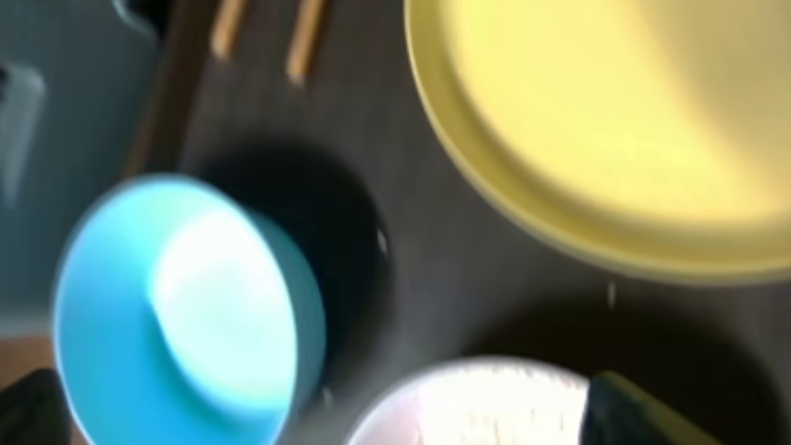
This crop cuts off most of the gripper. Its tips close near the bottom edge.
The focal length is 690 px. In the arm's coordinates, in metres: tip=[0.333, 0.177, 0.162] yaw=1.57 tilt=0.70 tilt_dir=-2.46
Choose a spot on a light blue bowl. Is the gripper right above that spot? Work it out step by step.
Light blue bowl: pixel (188, 374)
Going straight down, the gripper lands at: (540, 318)
Offset right in the picture ≈ -0.155 m
Offset up in the picture ≈ -0.033 m
Picture right, in the arm's axes = (cos(yaw), sin(yaw)) = (cos(1.57), sin(1.57)) = (0.001, 1.000)
Picture up, in the arm's axes = (-sin(yaw), cos(yaw)) = (-1.000, 0.001)
Move = offset right × picture right + offset up × picture up = -0.155 × (0.001, 1.000) + (-0.033) × (-1.000, 0.001) = (0.033, -0.155) m
Goal = tip + move = (0.333, 0.177) + (0.033, -0.155) = (0.366, 0.022) m
Distance to move = √(0.033² + (-0.155)²) = 0.158 m
Lined up (within 0.02 m)? 0.158 ≥ 0.02, so no
